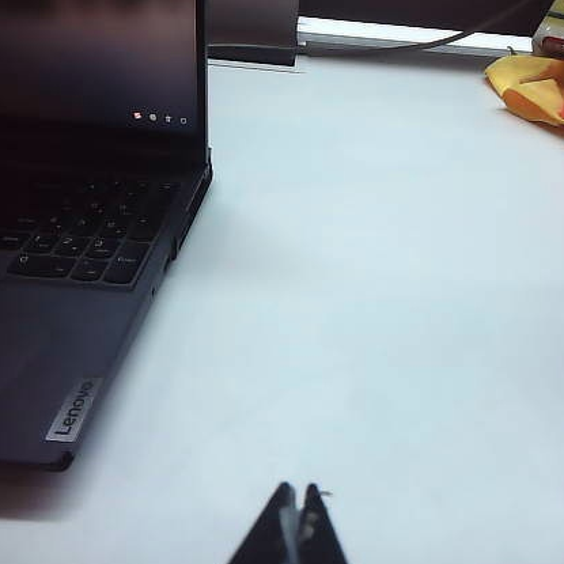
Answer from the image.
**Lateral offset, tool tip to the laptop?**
left by 18.6 cm

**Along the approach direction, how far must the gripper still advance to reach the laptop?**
30.8 cm

